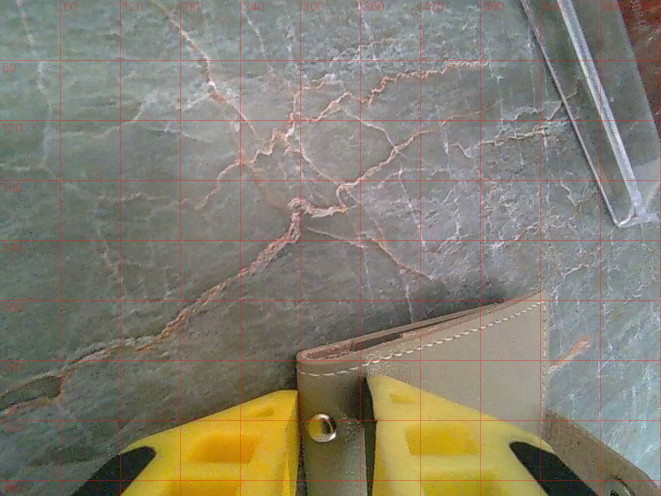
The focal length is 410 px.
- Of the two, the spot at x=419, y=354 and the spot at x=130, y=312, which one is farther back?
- It's the spot at x=419, y=354.
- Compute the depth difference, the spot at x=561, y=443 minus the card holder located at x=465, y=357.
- My estimate is 2.5 cm.
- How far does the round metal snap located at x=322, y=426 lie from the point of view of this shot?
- Roughly 8.9 cm.
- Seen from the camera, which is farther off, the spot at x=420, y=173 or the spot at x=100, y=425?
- The spot at x=420, y=173 is further away.
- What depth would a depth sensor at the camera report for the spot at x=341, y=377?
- Somewhere near 8.8 cm.
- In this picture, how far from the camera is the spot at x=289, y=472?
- Approximately 7.8 cm.
